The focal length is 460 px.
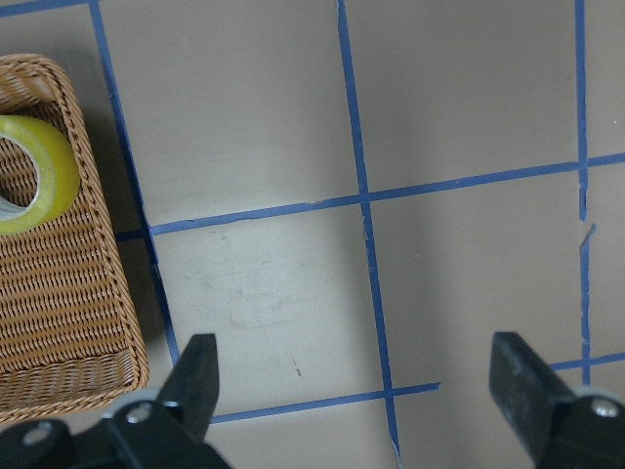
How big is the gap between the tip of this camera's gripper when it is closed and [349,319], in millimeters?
372

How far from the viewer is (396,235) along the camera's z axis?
50.6 centimetres

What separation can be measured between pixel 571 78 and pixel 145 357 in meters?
0.52

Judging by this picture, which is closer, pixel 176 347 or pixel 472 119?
pixel 472 119

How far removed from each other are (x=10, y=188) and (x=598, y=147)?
621 mm

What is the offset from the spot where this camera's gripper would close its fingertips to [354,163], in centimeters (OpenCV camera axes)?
(2.4, -11.2, 32.7)

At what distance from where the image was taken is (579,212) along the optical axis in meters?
0.51

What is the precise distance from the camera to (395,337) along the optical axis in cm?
53.3

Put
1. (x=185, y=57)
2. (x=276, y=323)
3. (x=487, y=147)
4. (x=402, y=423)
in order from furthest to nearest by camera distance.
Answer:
(x=402, y=423)
(x=276, y=323)
(x=487, y=147)
(x=185, y=57)

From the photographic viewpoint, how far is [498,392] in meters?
0.14

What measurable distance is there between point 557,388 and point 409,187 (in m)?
0.40

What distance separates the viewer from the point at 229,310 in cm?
51.9

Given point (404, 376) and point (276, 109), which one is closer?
point (276, 109)

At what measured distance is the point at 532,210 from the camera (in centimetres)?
50.4

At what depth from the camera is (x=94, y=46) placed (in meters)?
0.45

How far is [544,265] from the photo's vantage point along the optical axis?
1.702 feet

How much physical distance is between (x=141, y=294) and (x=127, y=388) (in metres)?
0.10

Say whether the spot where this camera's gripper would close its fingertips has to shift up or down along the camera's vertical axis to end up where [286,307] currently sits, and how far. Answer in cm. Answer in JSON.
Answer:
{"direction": "down", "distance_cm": 4.6}

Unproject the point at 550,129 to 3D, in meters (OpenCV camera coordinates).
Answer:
(0.244, -0.110, 0.485)

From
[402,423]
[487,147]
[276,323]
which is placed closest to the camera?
[487,147]

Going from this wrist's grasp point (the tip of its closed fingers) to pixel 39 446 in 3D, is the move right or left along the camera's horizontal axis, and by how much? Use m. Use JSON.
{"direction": "left", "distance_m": 0.066}

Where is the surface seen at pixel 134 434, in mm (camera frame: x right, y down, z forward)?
(-38, 41, 92)

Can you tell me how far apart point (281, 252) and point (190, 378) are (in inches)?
15.34

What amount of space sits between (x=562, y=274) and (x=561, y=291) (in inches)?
0.84

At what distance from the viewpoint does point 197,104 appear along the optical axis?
46.8 cm

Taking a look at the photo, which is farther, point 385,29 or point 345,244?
point 345,244

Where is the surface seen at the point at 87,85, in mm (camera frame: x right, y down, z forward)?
(-235, -149, 460)
